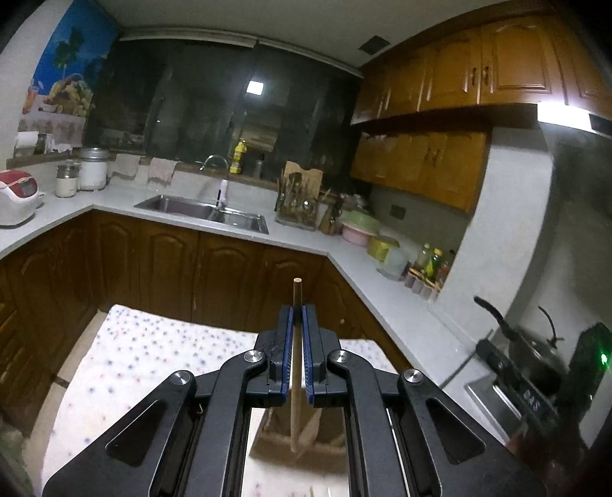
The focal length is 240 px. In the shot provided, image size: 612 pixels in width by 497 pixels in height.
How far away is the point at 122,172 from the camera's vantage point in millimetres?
1379

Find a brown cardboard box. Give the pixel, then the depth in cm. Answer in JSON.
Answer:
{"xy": [275, 451], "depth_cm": 25.3}

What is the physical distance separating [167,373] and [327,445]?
335 mm

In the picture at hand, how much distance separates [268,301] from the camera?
4.571ft

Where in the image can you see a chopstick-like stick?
(296,344)

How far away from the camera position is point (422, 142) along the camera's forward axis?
3.435ft

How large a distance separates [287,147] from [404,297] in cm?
142.0

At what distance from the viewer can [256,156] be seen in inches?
65.18

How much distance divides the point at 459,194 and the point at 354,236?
3.029 ft

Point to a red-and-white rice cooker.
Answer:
[17,197]

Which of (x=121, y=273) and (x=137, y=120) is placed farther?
(x=137, y=120)

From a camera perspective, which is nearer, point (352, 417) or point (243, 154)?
point (352, 417)

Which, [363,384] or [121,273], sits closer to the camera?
[363,384]

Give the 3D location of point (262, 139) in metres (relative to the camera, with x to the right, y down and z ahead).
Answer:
(-0.257, -0.882, 1.714)

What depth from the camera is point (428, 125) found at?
39.17 inches

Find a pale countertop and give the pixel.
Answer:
(298, 237)

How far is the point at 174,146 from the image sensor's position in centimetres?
158.1

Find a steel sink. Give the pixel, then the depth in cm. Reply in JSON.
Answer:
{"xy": [202, 212], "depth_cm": 142.5}

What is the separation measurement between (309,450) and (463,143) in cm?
118.6

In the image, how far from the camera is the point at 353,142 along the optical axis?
1.875m

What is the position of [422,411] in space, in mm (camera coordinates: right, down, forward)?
(35, 44, 46)

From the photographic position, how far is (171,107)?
1470 mm
